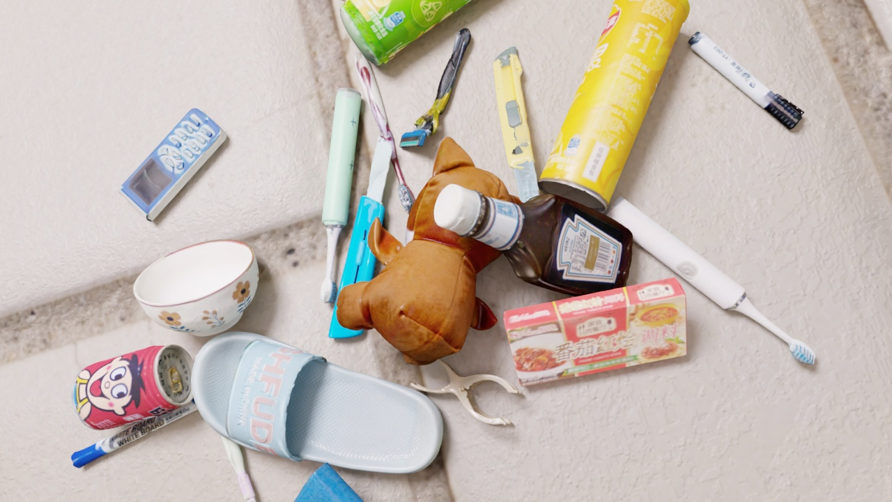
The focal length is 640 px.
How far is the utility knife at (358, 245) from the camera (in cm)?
63.5
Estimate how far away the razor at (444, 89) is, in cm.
65.7
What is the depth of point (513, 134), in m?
0.61
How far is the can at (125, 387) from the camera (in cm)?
61.5
